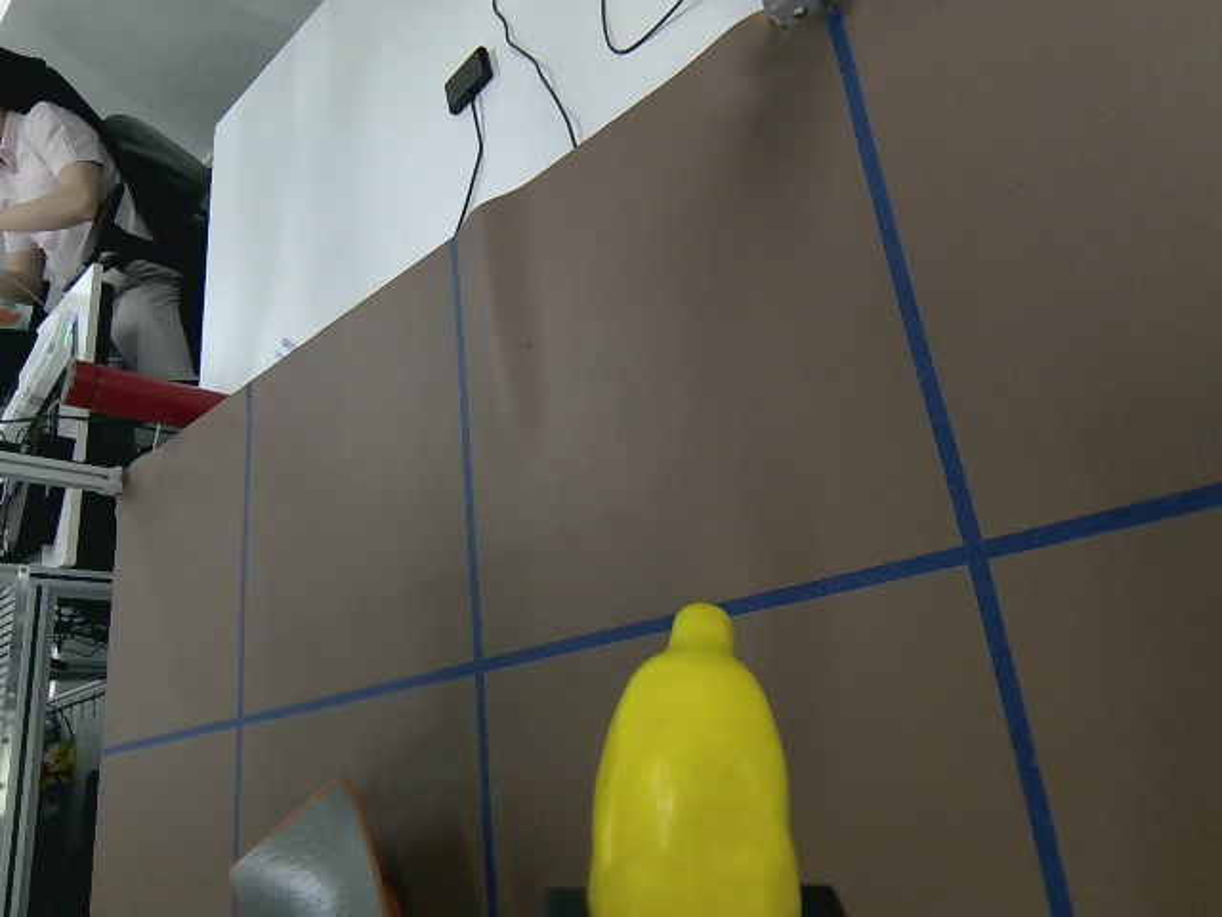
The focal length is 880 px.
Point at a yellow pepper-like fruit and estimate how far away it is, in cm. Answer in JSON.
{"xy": [694, 841], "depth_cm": 14.1}
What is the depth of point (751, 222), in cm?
59.3
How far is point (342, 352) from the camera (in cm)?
94.0
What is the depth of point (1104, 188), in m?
0.443
